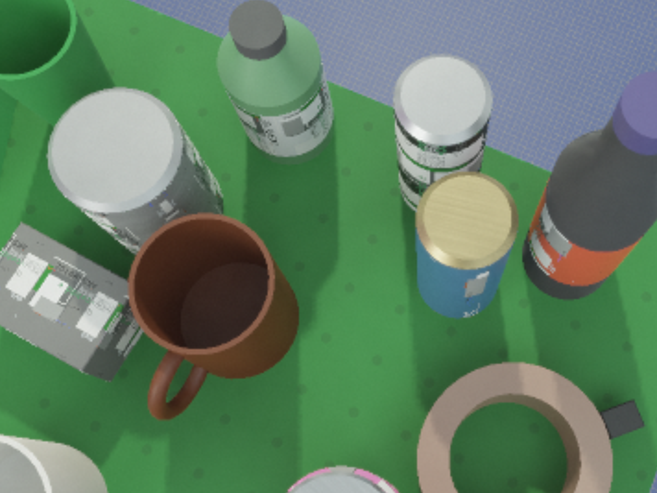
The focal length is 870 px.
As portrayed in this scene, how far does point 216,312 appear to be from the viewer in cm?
57.4

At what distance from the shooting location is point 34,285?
1.781ft

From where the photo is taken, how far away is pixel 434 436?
0.494 meters

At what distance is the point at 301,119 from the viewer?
54.1 centimetres

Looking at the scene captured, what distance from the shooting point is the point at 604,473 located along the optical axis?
47.8 cm

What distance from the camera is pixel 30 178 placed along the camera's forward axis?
2.029 ft
